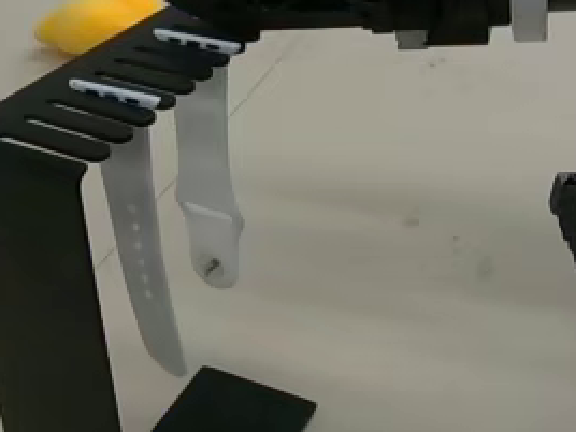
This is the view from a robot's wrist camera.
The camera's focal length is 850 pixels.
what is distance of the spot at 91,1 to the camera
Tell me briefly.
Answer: The distance between the lens and the spot at 91,1 is 69.4 centimetres.
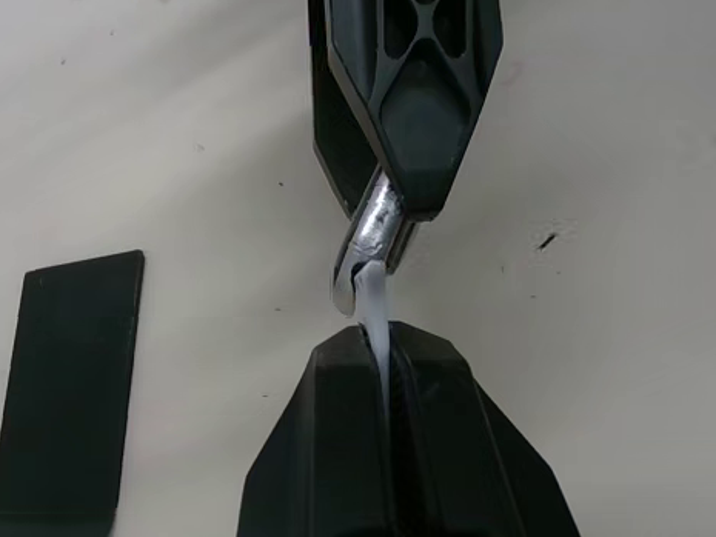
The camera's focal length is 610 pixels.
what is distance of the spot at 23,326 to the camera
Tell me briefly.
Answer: The distance between the lens and the spot at 23,326 is 24.7 centimetres.
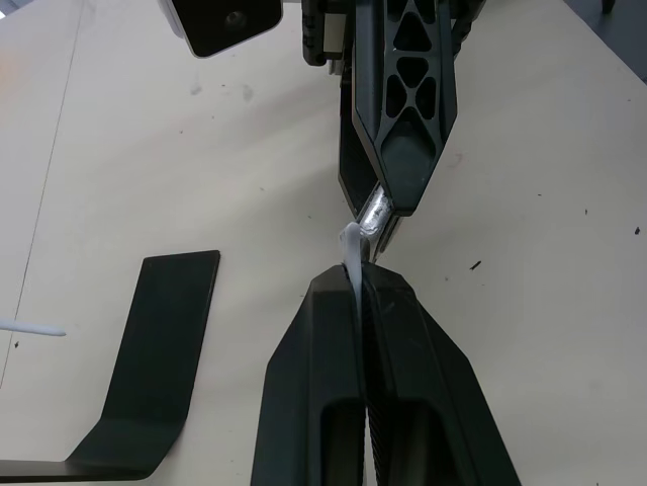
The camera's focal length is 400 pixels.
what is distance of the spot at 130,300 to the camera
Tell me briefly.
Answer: The distance between the lens and the spot at 130,300 is 26.4 centimetres.
